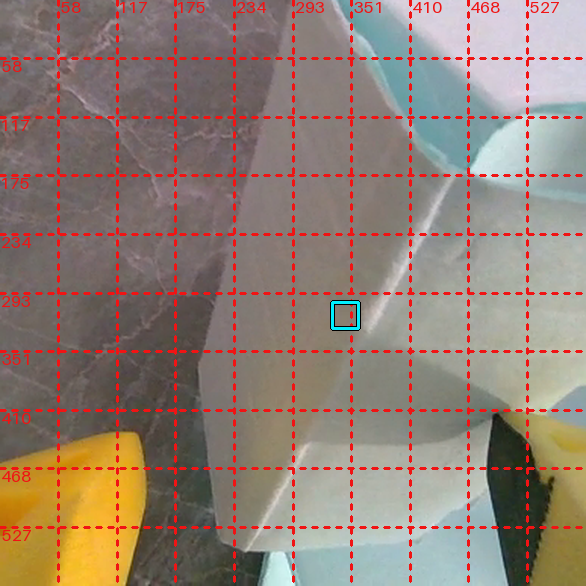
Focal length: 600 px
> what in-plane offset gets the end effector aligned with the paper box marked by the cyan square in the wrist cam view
Right by 0.4 cm; up by 3.1 cm
